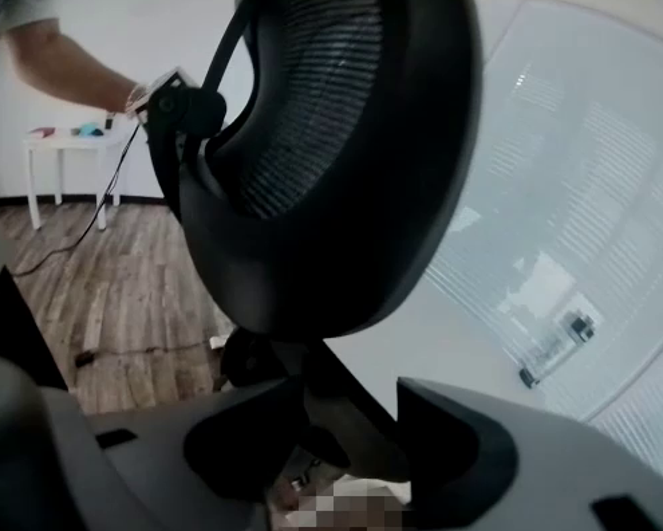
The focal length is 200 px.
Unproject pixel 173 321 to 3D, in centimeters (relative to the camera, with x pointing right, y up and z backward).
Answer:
(-103.5, -33.7, -114.2)

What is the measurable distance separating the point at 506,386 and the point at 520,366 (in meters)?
0.106

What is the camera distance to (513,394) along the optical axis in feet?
1.136

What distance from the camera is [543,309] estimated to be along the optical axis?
0.403 meters

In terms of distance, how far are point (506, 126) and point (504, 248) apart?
448 mm

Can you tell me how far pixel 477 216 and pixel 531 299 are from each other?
32.6 centimetres

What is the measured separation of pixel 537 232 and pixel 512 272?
151mm

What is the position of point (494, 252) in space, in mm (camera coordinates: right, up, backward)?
(523, 50, -530)

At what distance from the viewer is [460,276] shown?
24.31 inches

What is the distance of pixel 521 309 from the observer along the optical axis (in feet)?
1.487

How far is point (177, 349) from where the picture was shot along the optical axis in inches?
39.39

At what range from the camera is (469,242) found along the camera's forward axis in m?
0.596

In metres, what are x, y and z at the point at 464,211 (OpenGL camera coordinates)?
(0.459, 0.200, -0.613)

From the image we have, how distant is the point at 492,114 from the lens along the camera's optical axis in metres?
0.514

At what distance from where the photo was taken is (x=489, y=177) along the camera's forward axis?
0.542 metres

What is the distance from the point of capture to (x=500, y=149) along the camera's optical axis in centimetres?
50.7
